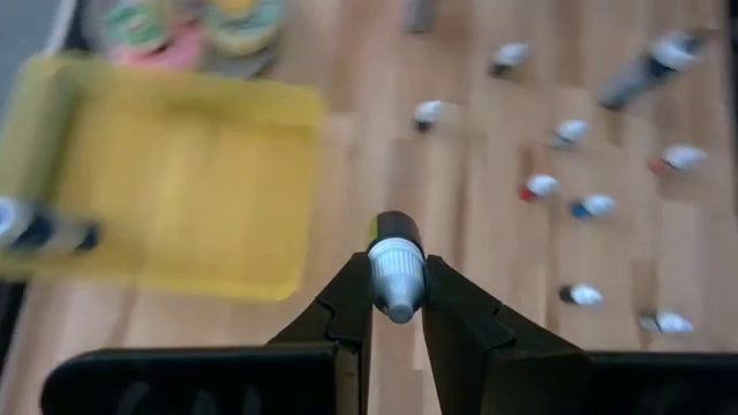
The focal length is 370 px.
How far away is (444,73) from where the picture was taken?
41.8 cm

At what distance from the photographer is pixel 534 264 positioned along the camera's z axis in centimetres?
38.5

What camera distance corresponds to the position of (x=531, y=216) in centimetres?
39.5

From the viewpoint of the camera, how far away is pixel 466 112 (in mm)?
411

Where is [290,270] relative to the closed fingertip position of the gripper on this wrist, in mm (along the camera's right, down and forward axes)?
(-89, 38, 250)

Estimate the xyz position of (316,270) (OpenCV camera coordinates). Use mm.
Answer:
(-53, 58, 362)

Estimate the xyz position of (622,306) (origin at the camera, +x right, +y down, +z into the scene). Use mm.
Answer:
(261, 99, 385)

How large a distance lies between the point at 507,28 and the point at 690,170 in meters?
0.266

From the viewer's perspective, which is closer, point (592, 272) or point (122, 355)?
point (122, 355)

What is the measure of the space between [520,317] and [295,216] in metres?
0.319

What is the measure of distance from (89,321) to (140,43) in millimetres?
258

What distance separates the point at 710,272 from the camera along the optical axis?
0.402 meters

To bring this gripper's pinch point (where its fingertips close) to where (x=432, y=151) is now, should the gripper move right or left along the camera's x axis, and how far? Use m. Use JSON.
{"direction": "right", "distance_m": 0.055}

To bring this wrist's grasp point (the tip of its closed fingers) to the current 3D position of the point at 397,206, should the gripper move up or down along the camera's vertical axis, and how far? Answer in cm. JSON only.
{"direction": "up", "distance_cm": 2.3}

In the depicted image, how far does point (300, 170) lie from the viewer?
14.99 inches

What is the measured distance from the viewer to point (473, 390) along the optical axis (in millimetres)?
66

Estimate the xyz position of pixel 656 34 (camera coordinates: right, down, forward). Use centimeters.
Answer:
(35.2, -21.9, 45.6)

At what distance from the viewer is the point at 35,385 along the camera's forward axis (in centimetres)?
32.1

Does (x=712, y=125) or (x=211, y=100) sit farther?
(x=712, y=125)

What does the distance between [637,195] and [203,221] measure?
0.462 m

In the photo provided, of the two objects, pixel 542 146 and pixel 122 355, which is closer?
pixel 122 355

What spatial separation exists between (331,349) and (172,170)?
1.270 feet

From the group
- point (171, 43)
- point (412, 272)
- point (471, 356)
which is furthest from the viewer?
point (171, 43)

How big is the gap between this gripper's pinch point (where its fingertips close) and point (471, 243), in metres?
0.288

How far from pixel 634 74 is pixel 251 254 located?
42.5cm

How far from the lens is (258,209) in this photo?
368mm

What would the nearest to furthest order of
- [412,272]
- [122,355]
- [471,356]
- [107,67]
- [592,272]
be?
[122,355]
[471,356]
[412,272]
[107,67]
[592,272]
